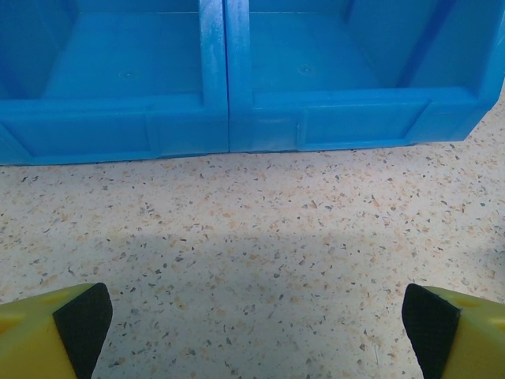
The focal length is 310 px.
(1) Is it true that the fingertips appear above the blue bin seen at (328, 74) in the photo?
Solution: no
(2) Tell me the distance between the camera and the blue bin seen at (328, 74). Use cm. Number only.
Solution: 27.0
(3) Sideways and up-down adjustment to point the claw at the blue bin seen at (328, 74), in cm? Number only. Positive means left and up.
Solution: [-6.2, 4.0]
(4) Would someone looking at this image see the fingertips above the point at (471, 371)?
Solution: yes
